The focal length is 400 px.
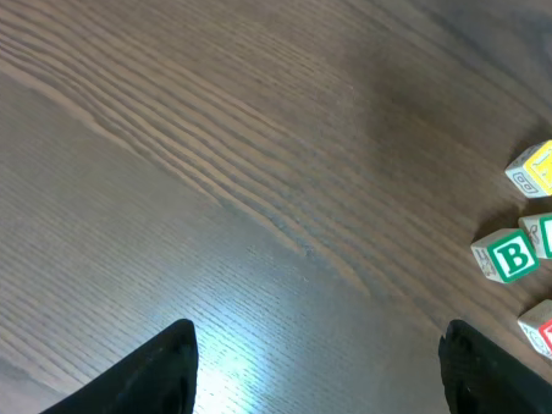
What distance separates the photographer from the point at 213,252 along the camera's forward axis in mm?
319

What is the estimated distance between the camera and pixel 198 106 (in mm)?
327

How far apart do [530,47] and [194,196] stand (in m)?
0.30

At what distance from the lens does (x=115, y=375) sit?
2.78 inches

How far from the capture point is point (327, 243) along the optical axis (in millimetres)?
310

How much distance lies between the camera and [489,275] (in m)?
0.29

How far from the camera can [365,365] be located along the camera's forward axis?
0.989 ft

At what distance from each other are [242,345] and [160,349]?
24.7cm

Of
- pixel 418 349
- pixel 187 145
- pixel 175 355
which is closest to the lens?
pixel 175 355

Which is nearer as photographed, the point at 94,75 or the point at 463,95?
the point at 463,95

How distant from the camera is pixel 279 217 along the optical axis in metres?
0.32

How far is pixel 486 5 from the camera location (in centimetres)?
30.5

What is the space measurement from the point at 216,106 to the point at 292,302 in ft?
0.55

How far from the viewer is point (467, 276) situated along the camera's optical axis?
29.6 centimetres

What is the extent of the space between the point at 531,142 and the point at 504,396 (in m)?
0.30

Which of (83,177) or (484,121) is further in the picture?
(83,177)

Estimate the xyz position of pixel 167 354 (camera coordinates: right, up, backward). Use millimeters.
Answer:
(-21, -29, -81)

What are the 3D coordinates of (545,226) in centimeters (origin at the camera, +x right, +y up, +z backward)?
(19.2, -1.4, -26.3)

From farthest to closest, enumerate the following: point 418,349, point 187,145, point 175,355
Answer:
point 187,145, point 418,349, point 175,355

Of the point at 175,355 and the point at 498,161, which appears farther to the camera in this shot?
the point at 498,161

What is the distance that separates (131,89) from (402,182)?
231 mm

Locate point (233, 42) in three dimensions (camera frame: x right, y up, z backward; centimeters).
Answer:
(-3.4, 13.5, -32.7)

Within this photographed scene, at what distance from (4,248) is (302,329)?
246mm
